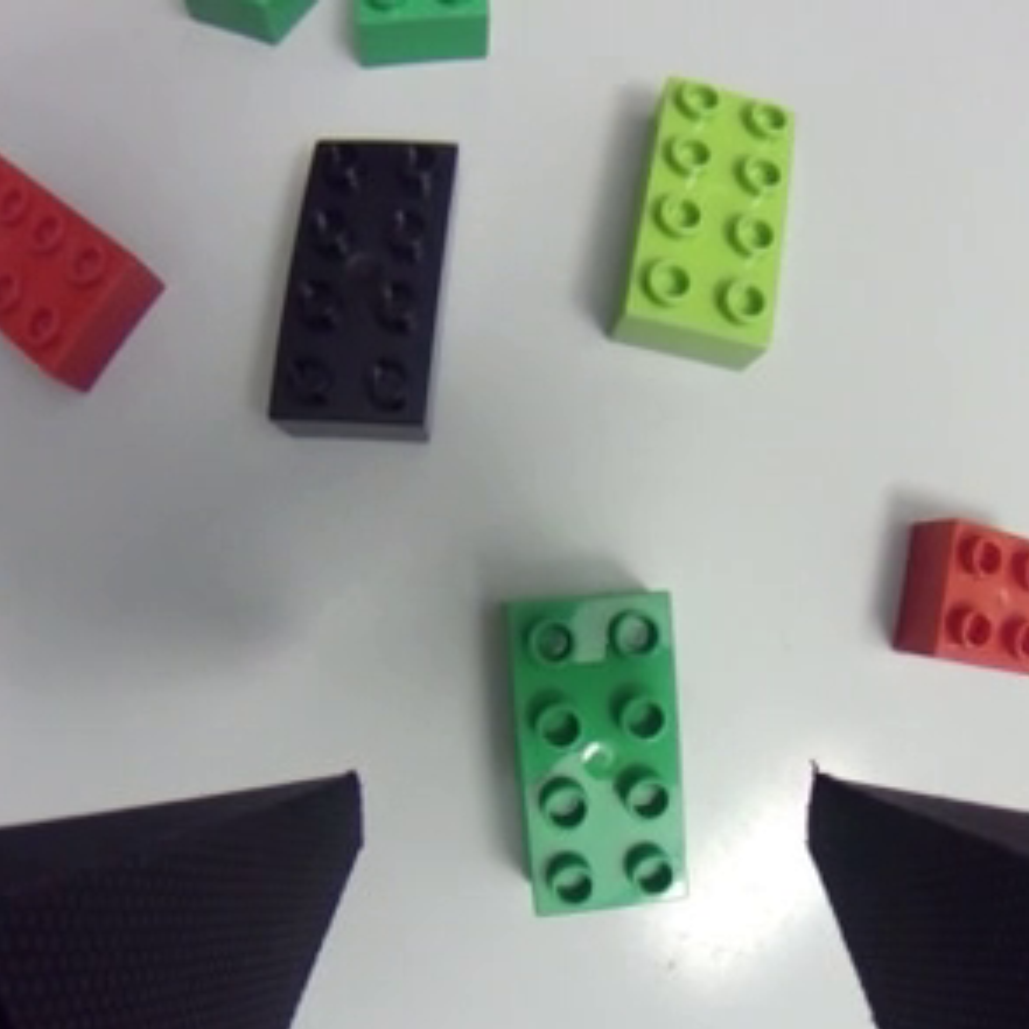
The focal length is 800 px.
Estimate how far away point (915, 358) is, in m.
0.181
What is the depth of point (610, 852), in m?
0.151
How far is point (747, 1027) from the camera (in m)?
0.176
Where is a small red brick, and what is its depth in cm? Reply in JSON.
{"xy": [978, 593], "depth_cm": 16.4}
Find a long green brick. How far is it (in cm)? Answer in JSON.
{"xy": [600, 743], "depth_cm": 15.1}
